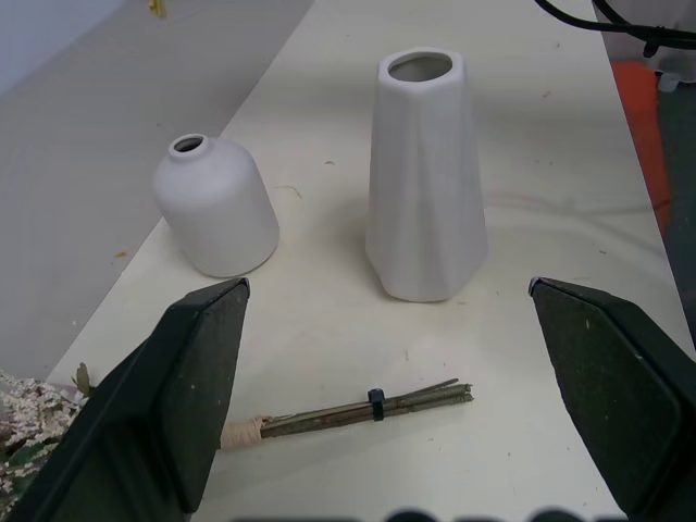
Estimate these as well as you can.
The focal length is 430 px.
depth from camera for point [610, 107]
[A] 74 cm
[B] 39 cm

B

How far is point [446, 431] from where the picture was taken?
[A] 59 cm
[B] 22 cm
[C] 36 cm
[D] 14 cm

B

depth of point [353, 491]
[A] 12 cm
[B] 21 cm

B

What is the depth value of point [88, 344]?
[A] 29 cm
[B] 59 cm

A

Please report the distance between the lens and point [496, 472].
[A] 11 cm
[B] 21 cm
[C] 6 cm
[D] 40 cm

B

